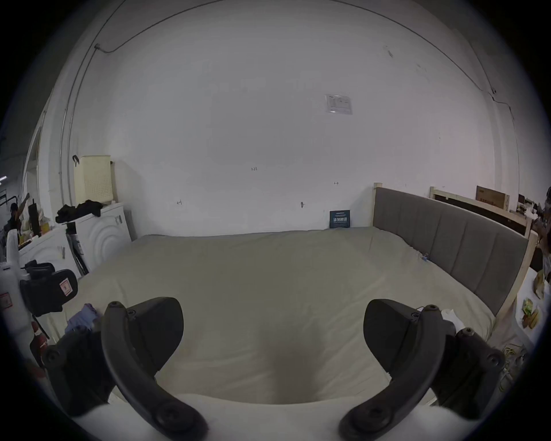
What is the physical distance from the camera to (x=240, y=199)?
46.62 inches

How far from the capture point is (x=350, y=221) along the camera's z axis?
1246 millimetres

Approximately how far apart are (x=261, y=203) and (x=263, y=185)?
0.138 meters

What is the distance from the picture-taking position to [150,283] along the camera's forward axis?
1.852 ft

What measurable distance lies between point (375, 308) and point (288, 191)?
113.4 centimetres

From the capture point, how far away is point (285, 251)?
86.1cm

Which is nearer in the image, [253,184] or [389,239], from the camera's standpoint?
[389,239]

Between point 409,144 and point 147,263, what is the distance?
2200 millimetres

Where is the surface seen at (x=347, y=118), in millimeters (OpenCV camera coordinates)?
(552, -791, 1021)

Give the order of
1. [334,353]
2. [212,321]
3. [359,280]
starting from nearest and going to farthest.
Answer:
1. [334,353]
2. [212,321]
3. [359,280]

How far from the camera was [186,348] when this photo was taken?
1.023 feet

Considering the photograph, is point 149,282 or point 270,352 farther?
point 149,282

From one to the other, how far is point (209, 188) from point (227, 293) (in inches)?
33.60

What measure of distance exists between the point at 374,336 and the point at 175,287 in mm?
718

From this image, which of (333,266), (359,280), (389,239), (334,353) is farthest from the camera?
(389,239)

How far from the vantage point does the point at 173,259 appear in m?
0.791

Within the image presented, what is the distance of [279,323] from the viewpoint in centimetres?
42.2

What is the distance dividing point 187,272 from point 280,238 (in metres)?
0.594

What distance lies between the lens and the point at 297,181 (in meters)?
1.158

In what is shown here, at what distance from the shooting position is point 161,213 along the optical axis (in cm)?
119.7

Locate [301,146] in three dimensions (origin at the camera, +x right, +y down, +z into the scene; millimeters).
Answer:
(186, -533, 1088)

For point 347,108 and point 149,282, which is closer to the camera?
point 149,282

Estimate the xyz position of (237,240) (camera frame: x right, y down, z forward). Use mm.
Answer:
(-248, 126, 1049)
